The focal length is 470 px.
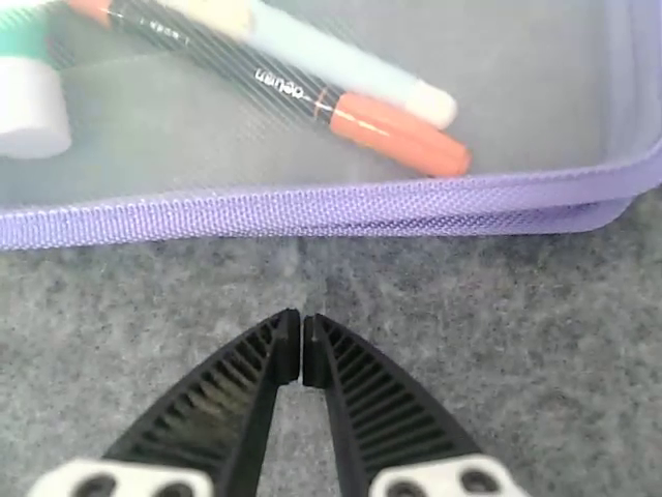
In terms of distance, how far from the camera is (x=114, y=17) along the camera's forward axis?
0.526 feet

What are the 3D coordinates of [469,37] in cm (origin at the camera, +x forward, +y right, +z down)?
(15.6, 4.3, -7.0)

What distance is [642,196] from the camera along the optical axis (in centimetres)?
14.9

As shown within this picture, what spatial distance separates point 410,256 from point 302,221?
4.2cm

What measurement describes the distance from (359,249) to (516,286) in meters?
0.050

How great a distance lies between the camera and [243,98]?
0.154 meters

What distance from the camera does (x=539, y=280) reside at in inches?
5.70

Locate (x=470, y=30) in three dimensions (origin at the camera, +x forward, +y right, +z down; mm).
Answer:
(156, 43, -73)

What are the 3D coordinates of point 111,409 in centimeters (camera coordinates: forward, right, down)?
(14.1, -6.9, 4.8)

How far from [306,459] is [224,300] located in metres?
0.054

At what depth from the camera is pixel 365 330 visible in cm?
14.4

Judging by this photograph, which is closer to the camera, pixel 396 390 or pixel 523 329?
pixel 396 390

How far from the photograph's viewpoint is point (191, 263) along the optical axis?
0.485 ft

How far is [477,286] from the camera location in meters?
0.145

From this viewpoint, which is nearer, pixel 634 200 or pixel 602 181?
pixel 602 181

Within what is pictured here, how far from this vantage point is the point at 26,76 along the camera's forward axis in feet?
0.453

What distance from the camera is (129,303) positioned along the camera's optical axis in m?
0.146

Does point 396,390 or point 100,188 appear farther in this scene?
point 100,188

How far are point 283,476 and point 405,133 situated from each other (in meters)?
0.112

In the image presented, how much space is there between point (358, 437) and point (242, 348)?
41mm

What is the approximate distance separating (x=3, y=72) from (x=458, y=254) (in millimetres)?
145
